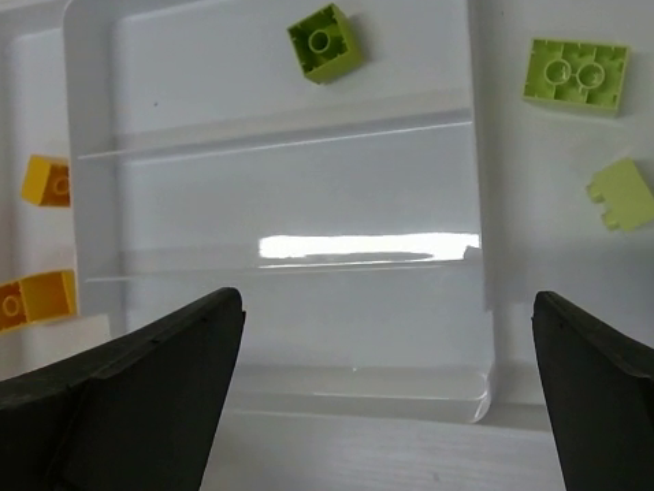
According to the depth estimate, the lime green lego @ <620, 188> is 25.1 centimetres from the camera.
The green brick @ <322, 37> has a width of 3.4 centimetres.
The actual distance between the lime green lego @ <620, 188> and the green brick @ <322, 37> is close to 18.4 centimetres.
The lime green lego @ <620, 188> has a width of 2.0 centimetres.
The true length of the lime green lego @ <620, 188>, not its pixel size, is 3.1 centimetres.
